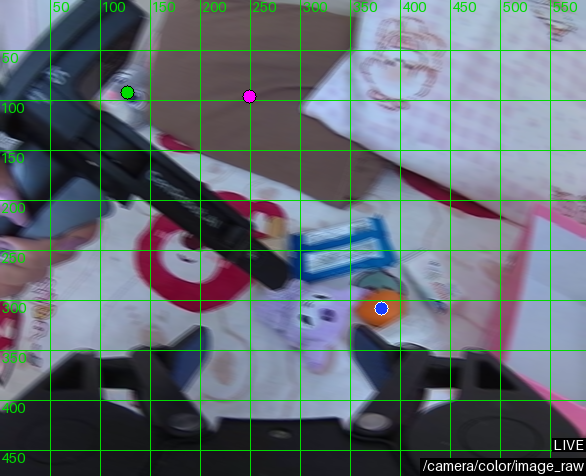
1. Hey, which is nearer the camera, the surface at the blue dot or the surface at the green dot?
the surface at the blue dot
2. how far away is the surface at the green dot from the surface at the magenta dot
17.1 inches
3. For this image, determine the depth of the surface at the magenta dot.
20.3 inches
